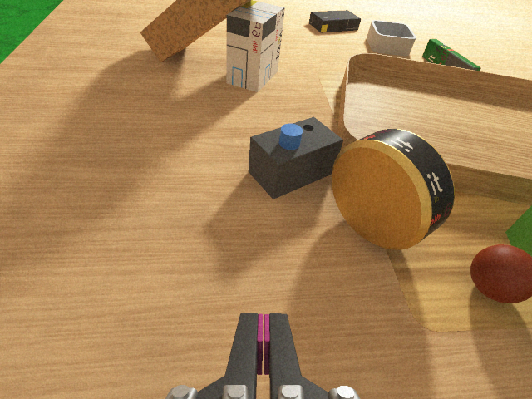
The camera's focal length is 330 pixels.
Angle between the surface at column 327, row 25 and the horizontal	89°
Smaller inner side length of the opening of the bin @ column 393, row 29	5.7 centimetres
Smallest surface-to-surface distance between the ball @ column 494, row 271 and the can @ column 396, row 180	3.2 centimetres
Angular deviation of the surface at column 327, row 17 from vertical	88°
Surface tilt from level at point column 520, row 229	90°
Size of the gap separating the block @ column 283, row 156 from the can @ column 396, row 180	2.2 centimetres
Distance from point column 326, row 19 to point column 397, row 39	12.7 centimetres
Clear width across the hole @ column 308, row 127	1.0 centimetres
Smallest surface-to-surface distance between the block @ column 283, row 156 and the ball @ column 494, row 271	13.3 centimetres
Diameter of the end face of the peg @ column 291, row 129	1.8 centimetres
